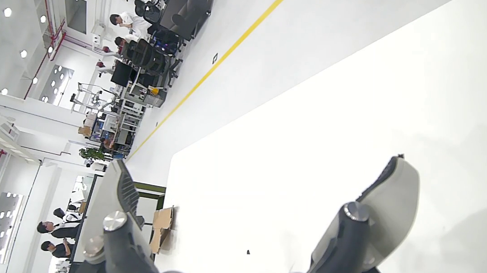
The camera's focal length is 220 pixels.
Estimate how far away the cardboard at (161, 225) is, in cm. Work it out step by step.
Real span ~ 14.8 cm
Edges: (157, 253), (164, 208)
Span in the image = sqrt((164 - 157)**2 + (253 - 208)**2) = 46 px
Distance = focal length * real span / span in the image = 220 * 14.8 / 46 = 70.8 cm
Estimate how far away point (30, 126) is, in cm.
398.6
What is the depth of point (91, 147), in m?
4.559
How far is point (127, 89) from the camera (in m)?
3.482
